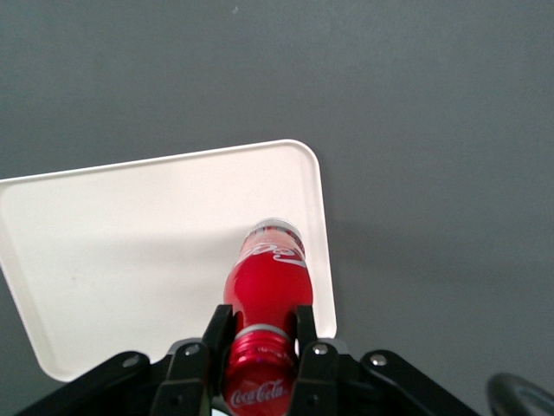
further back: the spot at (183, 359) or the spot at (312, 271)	The spot at (312, 271)
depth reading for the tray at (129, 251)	379 mm
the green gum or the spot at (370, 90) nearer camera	No green gum in this image
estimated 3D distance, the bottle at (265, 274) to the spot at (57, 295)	347 mm
